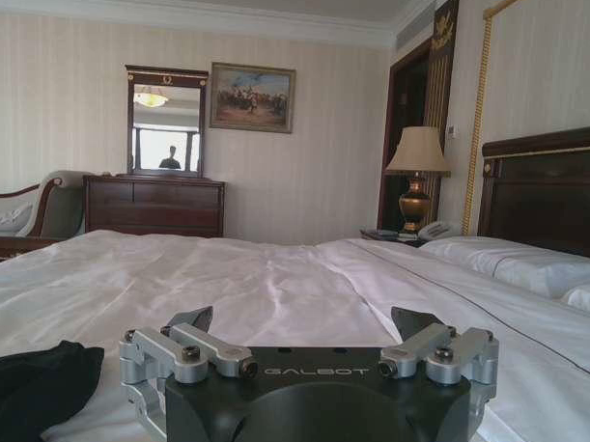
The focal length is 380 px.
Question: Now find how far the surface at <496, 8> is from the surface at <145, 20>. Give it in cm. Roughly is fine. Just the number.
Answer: 270

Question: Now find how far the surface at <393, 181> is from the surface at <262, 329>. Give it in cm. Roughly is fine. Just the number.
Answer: 303

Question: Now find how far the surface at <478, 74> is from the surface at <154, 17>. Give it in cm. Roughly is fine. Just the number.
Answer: 265

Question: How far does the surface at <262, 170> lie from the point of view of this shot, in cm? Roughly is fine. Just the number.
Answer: 350

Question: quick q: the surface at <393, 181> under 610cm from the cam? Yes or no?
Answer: yes

